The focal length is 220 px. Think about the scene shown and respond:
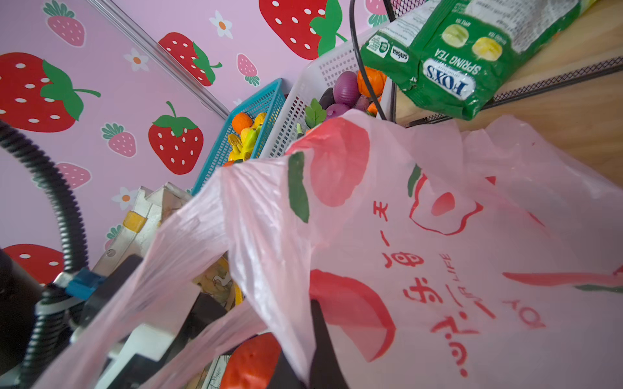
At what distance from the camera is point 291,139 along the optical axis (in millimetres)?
507

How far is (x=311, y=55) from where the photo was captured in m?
0.538

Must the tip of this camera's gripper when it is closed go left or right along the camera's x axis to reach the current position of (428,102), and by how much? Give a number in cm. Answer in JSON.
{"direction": "right", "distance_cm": 9.5}

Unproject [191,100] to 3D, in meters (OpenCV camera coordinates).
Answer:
(-0.416, -0.300, 0.783)

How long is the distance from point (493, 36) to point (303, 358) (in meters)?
0.194

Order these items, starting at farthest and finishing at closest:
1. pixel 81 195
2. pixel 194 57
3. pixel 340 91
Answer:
1. pixel 194 57
2. pixel 81 195
3. pixel 340 91

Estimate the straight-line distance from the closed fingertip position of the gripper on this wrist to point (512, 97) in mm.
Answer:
191

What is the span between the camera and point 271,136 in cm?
47.8

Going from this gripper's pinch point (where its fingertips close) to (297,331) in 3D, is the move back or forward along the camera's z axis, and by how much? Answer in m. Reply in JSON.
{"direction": "back", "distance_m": 0.023}

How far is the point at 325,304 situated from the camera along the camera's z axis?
0.114m

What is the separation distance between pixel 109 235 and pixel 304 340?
792 mm

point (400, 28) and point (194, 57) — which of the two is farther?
point (194, 57)

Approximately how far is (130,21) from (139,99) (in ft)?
0.672

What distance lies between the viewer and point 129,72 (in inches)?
25.83

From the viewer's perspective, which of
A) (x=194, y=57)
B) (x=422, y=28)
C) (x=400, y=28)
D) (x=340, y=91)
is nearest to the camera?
(x=422, y=28)

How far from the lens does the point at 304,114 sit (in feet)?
1.755

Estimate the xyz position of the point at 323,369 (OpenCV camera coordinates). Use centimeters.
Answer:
(0.4, 4.6, 5.9)

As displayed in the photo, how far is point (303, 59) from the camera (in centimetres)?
55.6

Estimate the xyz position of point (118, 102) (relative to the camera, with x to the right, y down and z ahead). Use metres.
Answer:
(-0.554, -0.238, 0.637)

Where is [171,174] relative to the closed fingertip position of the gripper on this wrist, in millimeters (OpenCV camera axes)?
(-458, -97, 637)

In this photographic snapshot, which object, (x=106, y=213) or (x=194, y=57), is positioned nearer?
(x=106, y=213)

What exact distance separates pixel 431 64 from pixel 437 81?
1.2 centimetres

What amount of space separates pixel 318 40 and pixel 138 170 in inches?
24.80

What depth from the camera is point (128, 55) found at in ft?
2.149

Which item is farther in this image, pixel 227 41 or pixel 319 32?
pixel 227 41

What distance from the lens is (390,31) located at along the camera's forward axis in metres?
0.194

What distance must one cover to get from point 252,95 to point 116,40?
40.4 centimetres
